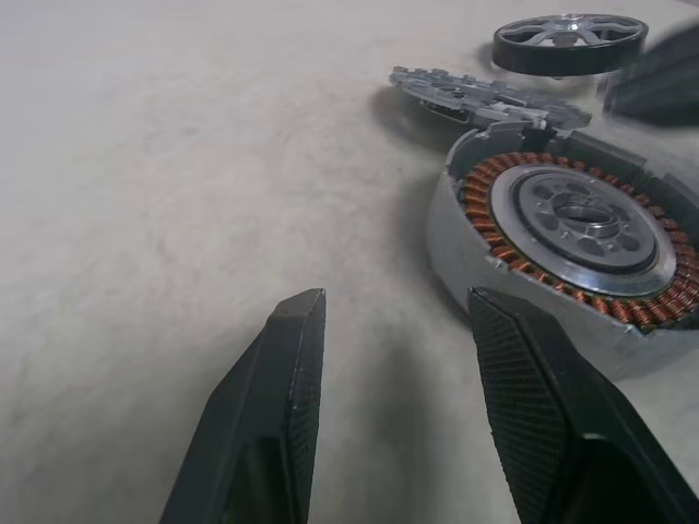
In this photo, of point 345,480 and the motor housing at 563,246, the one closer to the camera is point 345,480.
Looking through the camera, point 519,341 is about 7.2 centimetres away.
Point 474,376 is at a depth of 8.7 centimetres.
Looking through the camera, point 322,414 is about 8.1 centimetres away.
